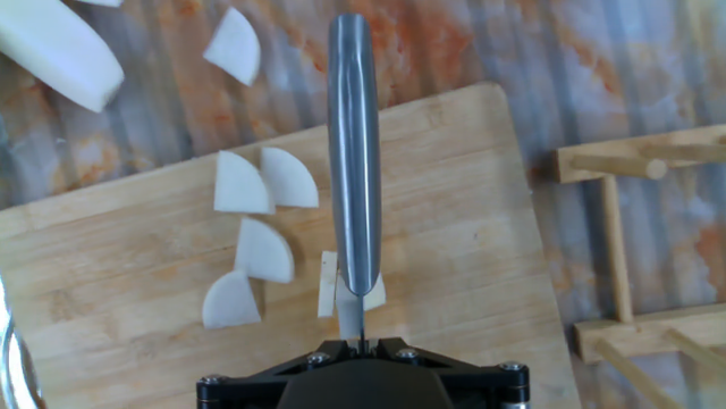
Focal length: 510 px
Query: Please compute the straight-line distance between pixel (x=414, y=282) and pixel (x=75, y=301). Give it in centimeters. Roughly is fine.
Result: 22 cm
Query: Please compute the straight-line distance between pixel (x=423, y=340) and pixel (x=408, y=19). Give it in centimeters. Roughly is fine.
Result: 20 cm
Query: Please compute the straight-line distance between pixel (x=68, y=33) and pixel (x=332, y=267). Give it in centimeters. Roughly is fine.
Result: 21 cm
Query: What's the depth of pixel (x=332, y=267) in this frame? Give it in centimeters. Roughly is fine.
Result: 31 cm
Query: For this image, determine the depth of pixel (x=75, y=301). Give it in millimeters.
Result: 328 mm
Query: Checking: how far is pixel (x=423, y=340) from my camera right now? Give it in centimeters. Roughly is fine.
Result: 32 cm
